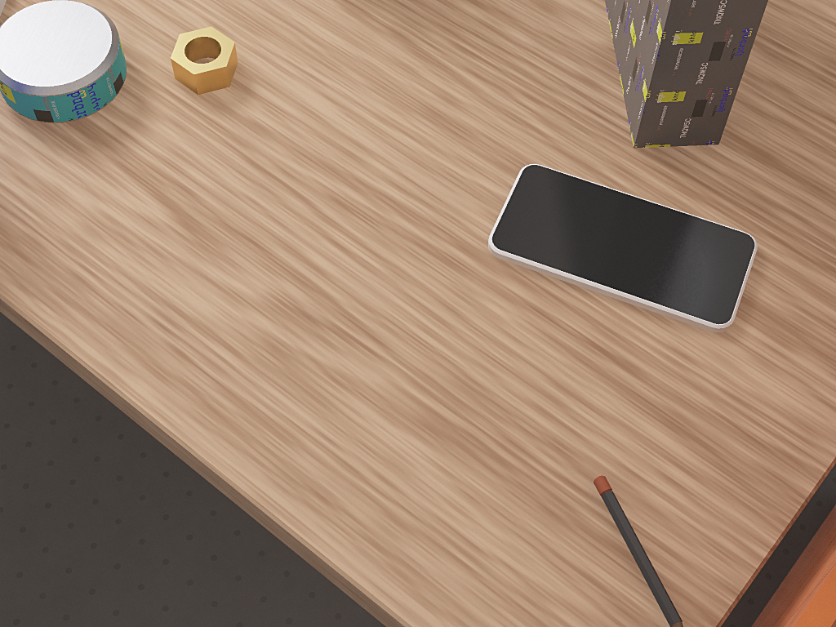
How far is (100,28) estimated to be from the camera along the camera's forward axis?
2.726 ft

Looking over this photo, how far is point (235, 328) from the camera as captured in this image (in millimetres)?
752

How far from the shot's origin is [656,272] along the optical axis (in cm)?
76.8

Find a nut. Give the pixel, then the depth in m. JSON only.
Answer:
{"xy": [201, 49], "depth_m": 0.858}

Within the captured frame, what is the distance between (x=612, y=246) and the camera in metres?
0.778

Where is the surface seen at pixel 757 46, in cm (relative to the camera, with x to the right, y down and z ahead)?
(23.8, -18.7, 87.9)

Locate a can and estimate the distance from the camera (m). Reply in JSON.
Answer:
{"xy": [60, 61], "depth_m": 0.815}

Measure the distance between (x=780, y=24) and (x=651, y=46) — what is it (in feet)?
0.571

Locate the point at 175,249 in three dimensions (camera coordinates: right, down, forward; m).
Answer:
(-0.151, -0.040, 0.781)

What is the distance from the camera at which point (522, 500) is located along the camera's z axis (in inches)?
27.41

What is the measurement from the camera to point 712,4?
0.721 m

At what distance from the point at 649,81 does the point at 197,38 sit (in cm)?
30.4

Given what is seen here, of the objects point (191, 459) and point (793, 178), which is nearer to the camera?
point (191, 459)

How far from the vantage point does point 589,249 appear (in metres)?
0.776

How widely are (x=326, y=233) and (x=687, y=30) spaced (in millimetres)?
251

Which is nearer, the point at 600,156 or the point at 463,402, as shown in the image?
the point at 463,402

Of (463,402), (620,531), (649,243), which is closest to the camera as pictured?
(620,531)

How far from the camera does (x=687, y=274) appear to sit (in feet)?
2.518

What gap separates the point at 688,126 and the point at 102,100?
385mm
